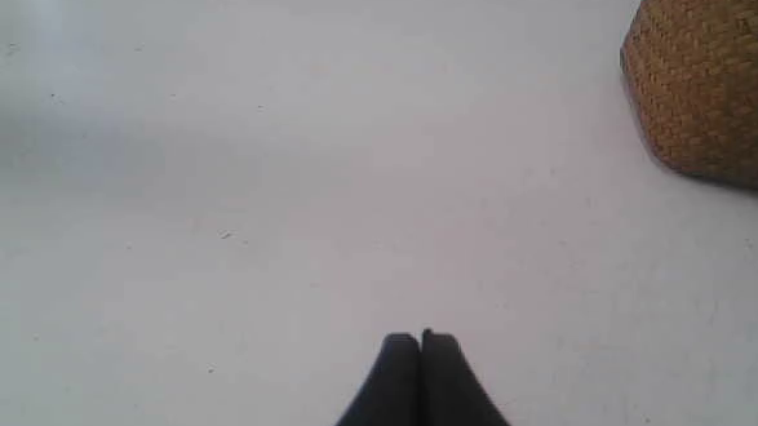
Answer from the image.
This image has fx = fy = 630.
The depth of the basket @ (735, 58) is 0.386 m.
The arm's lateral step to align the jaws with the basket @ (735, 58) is 0.193 m to the right.
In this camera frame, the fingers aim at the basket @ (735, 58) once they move up.
